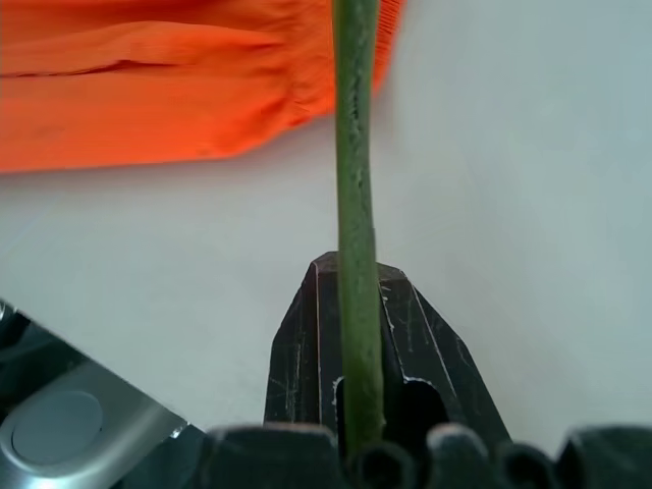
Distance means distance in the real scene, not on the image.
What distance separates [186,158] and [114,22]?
0.249ft

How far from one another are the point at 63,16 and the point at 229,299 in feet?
0.506

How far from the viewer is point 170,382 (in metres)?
0.164

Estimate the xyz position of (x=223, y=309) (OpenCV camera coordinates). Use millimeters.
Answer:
(-41, 27, 168)

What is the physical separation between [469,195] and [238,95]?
10.5 centimetres

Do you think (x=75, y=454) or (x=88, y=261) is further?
(x=75, y=454)

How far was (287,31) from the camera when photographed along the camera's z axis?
0.165 metres

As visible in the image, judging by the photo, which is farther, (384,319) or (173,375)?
(173,375)

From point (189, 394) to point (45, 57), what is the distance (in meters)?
0.166

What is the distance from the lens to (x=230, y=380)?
161 millimetres

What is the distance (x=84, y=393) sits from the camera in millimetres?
302

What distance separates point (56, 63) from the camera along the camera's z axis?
18.2cm

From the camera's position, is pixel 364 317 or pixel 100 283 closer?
pixel 364 317

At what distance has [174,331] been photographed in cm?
16.8

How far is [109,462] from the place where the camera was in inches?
11.63

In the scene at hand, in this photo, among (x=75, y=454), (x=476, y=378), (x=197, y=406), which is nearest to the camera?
(x=476, y=378)

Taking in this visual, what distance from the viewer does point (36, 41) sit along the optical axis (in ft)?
0.605

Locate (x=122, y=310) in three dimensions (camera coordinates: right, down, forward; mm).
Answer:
(-86, 29, 173)

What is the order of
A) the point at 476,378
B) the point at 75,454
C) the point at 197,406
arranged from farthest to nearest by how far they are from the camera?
1. the point at 75,454
2. the point at 197,406
3. the point at 476,378

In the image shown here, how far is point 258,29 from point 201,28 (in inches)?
0.95

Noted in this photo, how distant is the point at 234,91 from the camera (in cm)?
16.6

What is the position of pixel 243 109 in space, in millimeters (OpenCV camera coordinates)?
(-32, -56, 166)

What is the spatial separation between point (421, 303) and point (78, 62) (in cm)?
19.3
